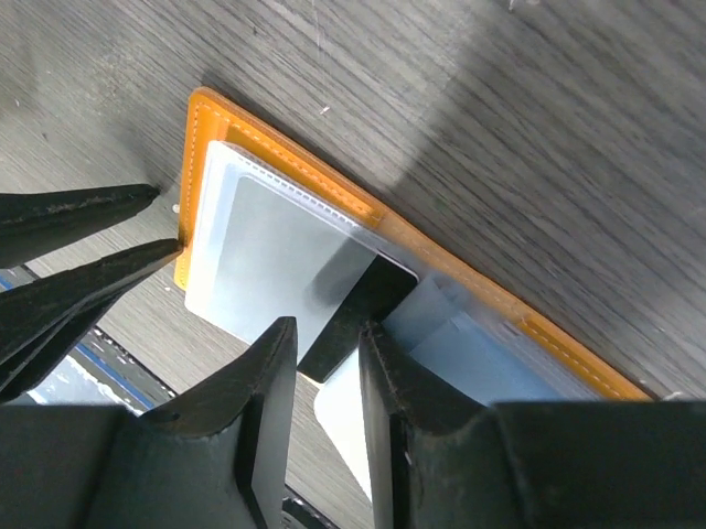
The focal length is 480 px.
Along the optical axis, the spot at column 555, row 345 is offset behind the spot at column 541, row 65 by 0.03 m.
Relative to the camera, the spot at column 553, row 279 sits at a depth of 0.11 m.
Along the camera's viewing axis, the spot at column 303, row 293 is 0.15 m out.
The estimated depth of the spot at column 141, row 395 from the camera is 0.37 m.
